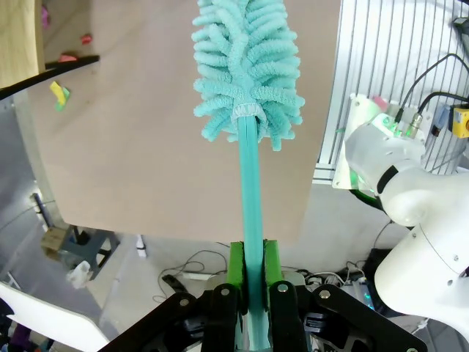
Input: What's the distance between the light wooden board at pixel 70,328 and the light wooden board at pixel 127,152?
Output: The distance is about 1227 mm.
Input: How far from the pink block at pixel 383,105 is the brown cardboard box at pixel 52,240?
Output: The distance is about 2354 mm.
